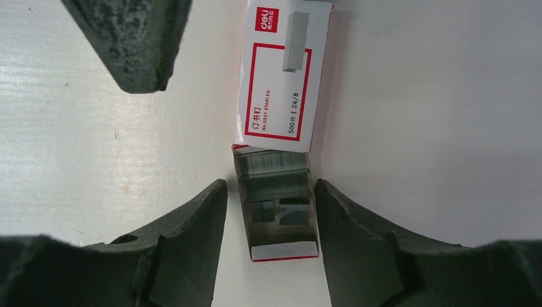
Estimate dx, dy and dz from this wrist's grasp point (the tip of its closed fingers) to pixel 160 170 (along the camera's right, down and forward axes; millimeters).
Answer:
(-60, -8, 1)

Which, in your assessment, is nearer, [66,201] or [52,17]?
[52,17]

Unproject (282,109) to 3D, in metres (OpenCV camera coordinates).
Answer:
(0.004, -0.021, 0.129)

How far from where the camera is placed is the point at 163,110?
0.468 ft

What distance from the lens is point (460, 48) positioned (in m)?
0.133

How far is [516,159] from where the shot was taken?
0.145 metres

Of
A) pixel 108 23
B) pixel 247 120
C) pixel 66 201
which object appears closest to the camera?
pixel 108 23

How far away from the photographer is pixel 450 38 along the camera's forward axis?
5.21 inches

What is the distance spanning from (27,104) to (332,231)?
0.167 metres

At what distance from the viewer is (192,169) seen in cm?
15.0

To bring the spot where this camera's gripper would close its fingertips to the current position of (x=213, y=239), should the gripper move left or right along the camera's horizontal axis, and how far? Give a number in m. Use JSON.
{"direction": "left", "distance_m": 0.023}

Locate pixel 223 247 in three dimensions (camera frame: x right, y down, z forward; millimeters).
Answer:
(-29, 54, 160)

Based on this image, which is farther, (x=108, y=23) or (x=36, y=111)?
(x=36, y=111)

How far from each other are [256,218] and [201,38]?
95 mm

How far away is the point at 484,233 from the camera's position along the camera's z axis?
0.155 meters

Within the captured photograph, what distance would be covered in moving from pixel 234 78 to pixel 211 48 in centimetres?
1.8

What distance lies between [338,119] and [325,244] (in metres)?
0.062

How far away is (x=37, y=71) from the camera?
0.139 meters

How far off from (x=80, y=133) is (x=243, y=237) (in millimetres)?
105

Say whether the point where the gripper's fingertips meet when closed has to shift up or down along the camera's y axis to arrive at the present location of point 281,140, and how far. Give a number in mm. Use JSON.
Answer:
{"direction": "up", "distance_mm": 24}

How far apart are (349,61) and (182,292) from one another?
12.1 centimetres

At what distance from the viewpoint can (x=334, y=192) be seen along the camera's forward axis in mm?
121

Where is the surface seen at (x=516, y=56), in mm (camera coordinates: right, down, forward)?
(119, -48, 134)

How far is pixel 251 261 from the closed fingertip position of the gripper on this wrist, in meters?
0.049

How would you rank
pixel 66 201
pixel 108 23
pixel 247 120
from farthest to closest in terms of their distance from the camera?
pixel 66 201
pixel 247 120
pixel 108 23

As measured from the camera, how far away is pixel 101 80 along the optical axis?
0.140m
